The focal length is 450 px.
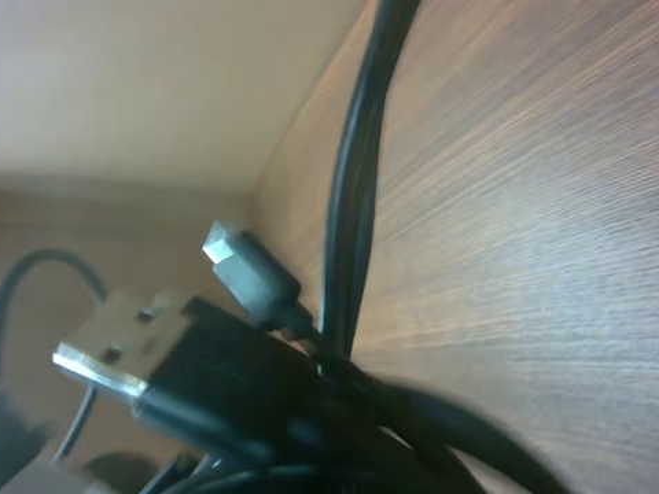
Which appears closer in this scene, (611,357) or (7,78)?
(611,357)

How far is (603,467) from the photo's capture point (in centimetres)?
22.3

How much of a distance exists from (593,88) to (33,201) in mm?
994

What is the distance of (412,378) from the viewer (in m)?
0.39

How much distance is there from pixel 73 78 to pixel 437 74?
1.715 ft

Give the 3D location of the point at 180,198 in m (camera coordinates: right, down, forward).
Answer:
(-0.332, -0.109, 0.989)

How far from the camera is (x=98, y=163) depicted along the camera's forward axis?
33.55 inches

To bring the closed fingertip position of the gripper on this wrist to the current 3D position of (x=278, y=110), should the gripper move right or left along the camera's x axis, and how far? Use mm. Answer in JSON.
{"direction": "left", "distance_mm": 82}

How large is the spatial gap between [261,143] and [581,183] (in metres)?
0.64

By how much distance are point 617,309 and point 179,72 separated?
0.60m

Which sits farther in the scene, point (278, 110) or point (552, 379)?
point (278, 110)

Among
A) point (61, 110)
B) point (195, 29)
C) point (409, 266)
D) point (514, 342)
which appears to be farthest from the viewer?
point (61, 110)

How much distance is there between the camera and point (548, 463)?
253 mm

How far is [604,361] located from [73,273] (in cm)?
93.5

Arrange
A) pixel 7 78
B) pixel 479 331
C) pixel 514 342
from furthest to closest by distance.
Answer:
pixel 7 78 → pixel 479 331 → pixel 514 342

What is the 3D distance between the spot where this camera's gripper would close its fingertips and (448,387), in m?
0.27

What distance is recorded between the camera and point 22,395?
2.719ft

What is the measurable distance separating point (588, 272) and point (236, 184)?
2.696ft

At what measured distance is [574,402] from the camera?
0.24 metres

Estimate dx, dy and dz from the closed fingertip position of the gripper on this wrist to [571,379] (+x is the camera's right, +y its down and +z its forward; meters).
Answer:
(0.133, 0.037, 0.147)

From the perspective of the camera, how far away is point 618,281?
22.0 cm

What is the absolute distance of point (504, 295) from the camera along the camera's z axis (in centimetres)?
29.0

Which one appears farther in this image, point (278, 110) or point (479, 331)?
point (278, 110)

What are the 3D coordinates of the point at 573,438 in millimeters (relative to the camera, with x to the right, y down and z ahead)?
(131, 103, 239)

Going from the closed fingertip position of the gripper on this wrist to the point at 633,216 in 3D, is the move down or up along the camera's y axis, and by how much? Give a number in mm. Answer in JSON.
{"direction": "up", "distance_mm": 50}

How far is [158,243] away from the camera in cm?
95.7

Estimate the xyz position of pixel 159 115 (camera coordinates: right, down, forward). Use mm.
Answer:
(-274, -212, 716)
